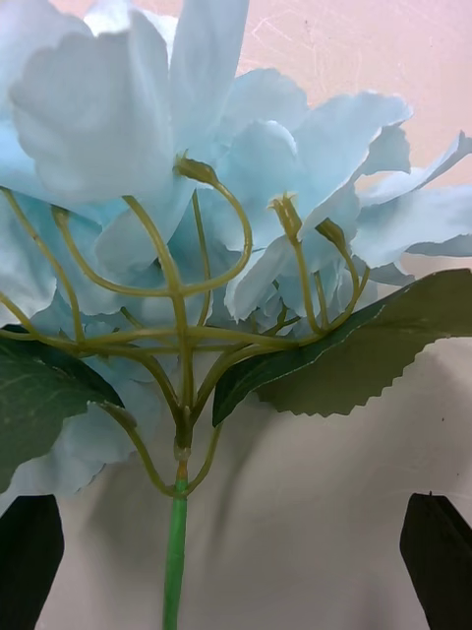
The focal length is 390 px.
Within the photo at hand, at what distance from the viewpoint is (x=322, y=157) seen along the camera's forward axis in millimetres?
77

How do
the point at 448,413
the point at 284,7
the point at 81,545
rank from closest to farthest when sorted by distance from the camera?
the point at 81,545, the point at 448,413, the point at 284,7

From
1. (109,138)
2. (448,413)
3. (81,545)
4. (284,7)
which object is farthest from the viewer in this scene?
(284,7)

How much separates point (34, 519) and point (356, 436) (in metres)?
0.105

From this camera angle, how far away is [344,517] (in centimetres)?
13.2

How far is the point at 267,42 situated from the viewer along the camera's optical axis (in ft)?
0.634

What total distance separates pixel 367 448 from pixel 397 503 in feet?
0.069

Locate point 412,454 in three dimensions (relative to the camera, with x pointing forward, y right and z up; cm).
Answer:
(14.1, 6.6, -5.1)

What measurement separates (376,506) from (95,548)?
0.311 ft

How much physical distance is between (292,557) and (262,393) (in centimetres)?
5.5

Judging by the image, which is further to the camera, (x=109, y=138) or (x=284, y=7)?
(x=284, y=7)

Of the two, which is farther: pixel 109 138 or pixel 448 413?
pixel 448 413

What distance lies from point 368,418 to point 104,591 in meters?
0.104

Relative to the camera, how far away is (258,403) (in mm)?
140

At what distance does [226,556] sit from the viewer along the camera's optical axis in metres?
0.124

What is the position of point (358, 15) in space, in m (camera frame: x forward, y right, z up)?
(0.206, 0.067, 0.163)

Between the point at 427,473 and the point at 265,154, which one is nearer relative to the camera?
the point at 265,154

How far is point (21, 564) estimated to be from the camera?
0.255 ft

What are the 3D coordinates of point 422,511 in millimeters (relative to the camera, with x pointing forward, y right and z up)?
(94, 46, -48)

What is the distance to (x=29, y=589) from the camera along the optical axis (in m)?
0.082

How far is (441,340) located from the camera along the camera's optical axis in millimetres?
156

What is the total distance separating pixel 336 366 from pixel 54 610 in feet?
0.394

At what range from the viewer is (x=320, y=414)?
0.463 feet
